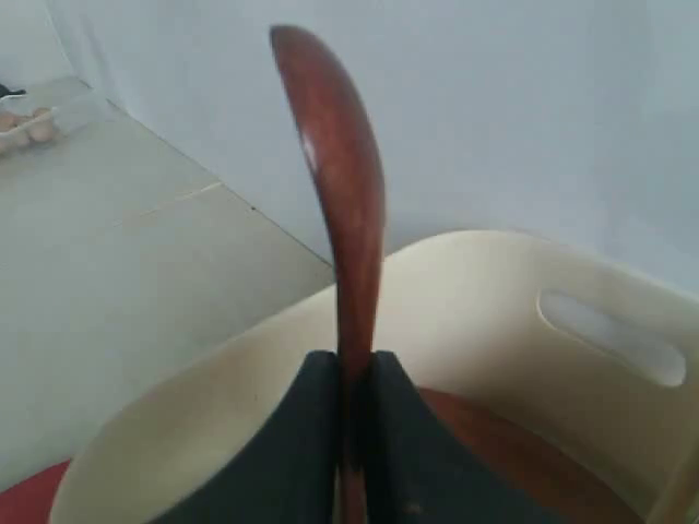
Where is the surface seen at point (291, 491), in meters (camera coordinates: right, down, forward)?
(-0.007, 0.031, 0.067)

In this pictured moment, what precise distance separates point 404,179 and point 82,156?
0.84 meters

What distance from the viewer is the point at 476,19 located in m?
0.27

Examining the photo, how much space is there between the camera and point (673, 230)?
0.22 m

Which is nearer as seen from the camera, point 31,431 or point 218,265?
point 31,431

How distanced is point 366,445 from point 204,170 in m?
0.79

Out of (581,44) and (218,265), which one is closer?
(581,44)

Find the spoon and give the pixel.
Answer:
(335,163)

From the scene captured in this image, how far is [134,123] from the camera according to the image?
3.725ft

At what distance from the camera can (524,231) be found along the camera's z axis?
0.983 feet

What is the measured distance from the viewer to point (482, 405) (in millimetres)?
341

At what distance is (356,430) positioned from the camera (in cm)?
10.6

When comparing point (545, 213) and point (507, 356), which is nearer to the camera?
point (545, 213)

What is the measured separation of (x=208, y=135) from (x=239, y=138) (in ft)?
0.43

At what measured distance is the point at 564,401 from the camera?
30.6cm

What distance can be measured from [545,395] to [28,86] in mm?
1739

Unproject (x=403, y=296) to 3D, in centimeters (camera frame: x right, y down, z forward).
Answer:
(3.2, 3.2, 30.6)

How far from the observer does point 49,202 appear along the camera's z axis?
84.9 centimetres
